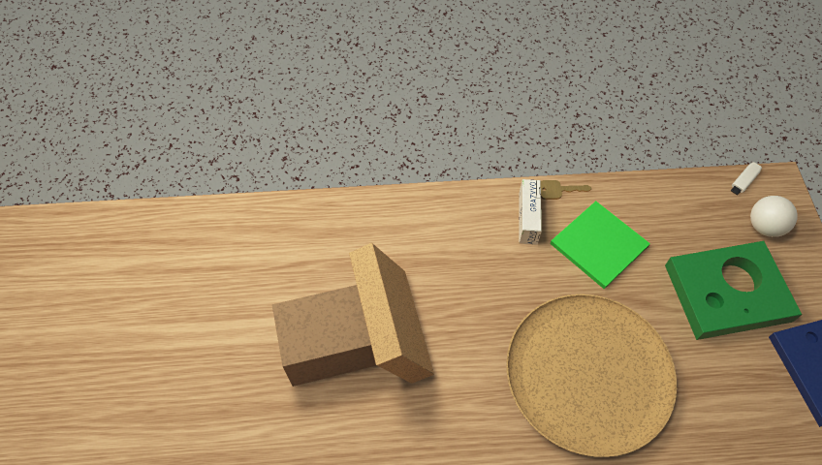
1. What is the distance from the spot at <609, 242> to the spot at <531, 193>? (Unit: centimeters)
8.8
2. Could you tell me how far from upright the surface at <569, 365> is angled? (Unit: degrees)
90
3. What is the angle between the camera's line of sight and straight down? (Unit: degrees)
30
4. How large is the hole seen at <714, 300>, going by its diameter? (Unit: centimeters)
1.6
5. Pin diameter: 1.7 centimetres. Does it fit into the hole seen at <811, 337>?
no
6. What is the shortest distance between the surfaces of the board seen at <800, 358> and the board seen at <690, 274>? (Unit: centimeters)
0.7
